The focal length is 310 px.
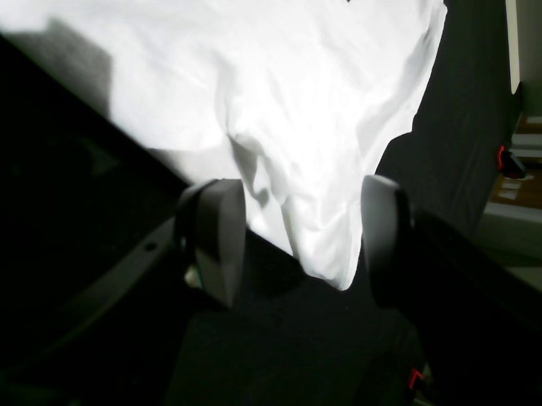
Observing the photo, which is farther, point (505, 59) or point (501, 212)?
point (501, 212)

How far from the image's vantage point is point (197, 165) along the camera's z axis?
177 mm

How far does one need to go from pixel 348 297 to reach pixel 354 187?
0.430ft

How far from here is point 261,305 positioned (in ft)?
0.776

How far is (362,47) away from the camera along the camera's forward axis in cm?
25.4

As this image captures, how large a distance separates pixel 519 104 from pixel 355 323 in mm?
693

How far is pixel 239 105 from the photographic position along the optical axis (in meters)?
0.186

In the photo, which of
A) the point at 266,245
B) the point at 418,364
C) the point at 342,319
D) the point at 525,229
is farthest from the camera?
the point at 525,229

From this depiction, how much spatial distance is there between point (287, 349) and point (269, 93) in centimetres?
20.9

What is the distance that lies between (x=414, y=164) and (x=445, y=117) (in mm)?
107

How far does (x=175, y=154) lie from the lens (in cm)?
16.8

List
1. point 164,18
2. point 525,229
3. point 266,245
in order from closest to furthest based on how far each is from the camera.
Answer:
1. point 164,18
2. point 266,245
3. point 525,229

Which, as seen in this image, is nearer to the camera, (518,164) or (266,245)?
(266,245)

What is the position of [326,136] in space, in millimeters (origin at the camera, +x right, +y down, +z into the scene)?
(43, -50, 233)

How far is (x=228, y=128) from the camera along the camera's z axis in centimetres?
18.5

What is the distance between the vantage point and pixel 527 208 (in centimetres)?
163.6

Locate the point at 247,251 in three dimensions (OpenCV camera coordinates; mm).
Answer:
(-16, 34, 218)

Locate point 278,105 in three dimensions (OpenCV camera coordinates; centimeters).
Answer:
(0.5, -6.3, 20.2)

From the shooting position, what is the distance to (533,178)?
69.13 inches

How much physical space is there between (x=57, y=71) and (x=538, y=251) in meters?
2.296

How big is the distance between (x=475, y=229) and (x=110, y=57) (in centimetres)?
66.8

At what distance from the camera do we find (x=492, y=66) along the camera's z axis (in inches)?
20.42

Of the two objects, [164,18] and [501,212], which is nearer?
[164,18]
